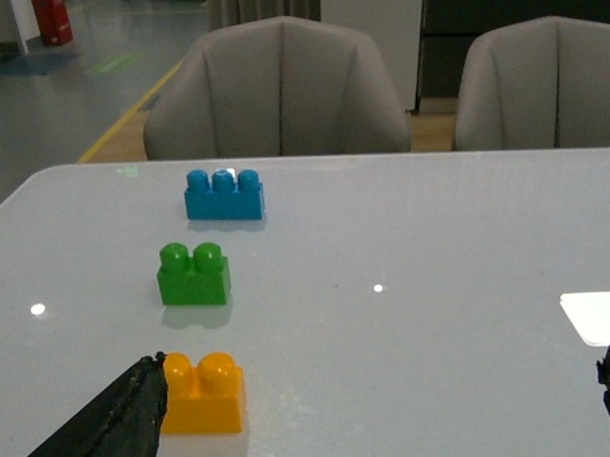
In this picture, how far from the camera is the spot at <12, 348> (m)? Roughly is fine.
0.50 meters
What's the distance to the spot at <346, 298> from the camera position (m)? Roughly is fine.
0.54 meters
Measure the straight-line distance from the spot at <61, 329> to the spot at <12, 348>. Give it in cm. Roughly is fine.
4 centimeters
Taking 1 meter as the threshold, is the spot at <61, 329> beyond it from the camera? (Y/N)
N
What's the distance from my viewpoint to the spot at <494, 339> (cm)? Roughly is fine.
48 centimeters
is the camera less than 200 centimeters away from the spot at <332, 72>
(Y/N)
Y
